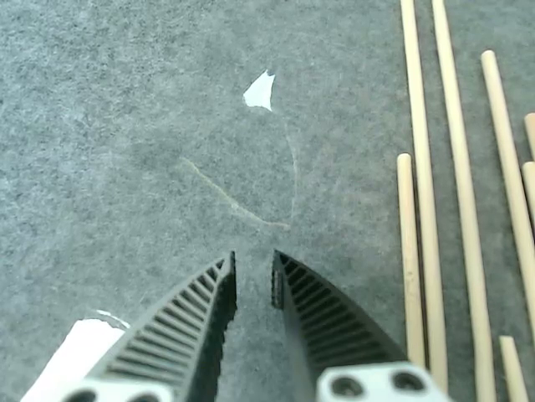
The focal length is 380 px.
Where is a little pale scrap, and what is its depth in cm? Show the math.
Position in the image: (261, 91)
Edge pixels: (247, 88), (271, 90)
Span in the image = √((271 - 247)² + (90 - 88)²) = 24 px
Physical span ≈ 1.1 cm
Depth = focal length · physical span / span in the image = 380 · 1.1 / 24 = 17.4 cm
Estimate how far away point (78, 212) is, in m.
0.165
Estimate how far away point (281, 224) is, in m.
0.160
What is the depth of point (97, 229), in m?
0.163
